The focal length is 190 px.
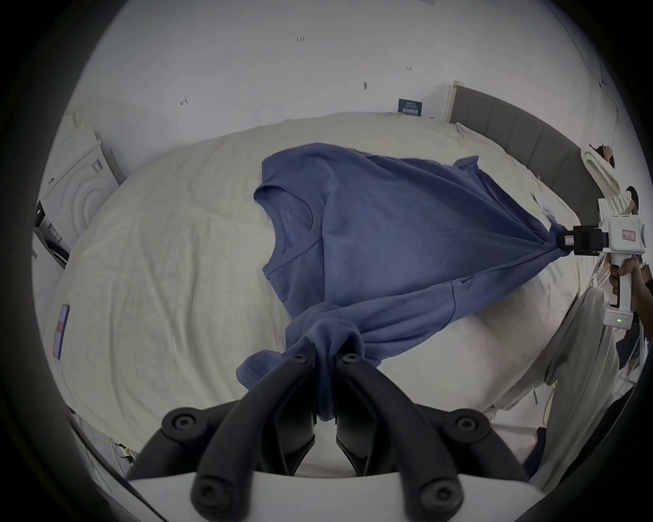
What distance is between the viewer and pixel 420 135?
0.599m

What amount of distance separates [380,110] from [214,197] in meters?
1.083

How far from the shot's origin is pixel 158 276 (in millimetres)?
237

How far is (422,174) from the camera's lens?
0.336m

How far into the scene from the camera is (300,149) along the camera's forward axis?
36.3 cm

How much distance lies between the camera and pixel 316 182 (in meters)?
0.320

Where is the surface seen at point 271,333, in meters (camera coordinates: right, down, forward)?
(-0.060, 0.078, 0.195)

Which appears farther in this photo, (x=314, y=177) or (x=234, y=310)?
(x=314, y=177)

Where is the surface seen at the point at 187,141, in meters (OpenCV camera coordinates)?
(-0.795, -0.686, 0.762)

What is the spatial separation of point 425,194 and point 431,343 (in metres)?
0.273

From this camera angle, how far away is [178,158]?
59.4 cm

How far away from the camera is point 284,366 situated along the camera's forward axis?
0.078 meters

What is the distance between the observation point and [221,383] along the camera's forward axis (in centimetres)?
15.8

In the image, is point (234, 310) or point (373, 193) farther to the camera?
point (373, 193)

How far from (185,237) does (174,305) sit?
0.136 meters

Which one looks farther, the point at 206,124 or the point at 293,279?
the point at 206,124

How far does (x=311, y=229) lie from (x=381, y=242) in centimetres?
9.9

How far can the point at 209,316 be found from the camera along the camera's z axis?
0.669ft

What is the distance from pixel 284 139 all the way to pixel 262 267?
1.711ft

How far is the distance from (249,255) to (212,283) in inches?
2.57

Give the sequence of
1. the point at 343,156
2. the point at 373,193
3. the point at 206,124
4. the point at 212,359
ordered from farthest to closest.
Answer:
the point at 206,124 → the point at 343,156 → the point at 373,193 → the point at 212,359

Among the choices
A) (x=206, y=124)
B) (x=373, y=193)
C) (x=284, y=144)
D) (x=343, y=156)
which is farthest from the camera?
(x=206, y=124)

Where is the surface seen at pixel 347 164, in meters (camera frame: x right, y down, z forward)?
(0.040, -0.190, 0.346)
